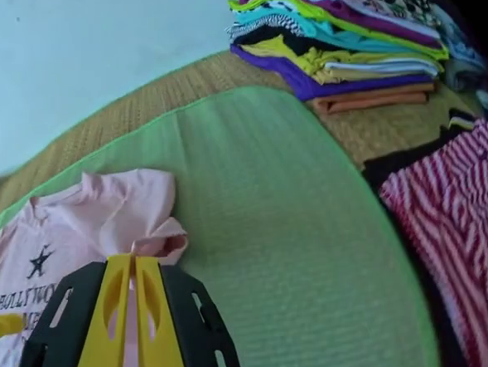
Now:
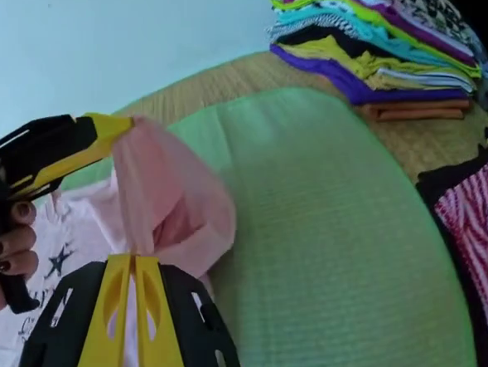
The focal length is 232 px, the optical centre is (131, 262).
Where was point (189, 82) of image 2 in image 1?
[155, 85]
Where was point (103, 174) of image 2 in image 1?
[75, 179]
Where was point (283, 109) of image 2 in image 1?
[238, 109]
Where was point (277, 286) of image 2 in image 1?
[222, 273]
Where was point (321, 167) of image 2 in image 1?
[266, 163]
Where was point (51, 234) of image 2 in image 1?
[32, 237]
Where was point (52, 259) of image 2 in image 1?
[33, 261]
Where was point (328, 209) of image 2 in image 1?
[270, 202]
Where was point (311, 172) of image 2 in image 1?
[257, 168]
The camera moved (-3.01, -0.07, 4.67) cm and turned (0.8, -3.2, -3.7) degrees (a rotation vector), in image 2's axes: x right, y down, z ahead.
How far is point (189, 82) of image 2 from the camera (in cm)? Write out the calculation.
In image 1: (155, 85)
Lens distortion: too large to triangulate
Depth by eye ≈ 58.7 cm
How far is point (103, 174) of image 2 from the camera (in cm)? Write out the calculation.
In image 1: (75, 179)
Lens distortion: small
With the camera's turn undone = (75, 179) rotated by (-0.8, 3.2, 3.7) degrees = (94, 181)
Disparity in x = 94 - 103 = -9 px, too small to triangulate
Depth by eye ≈ 55.4 cm
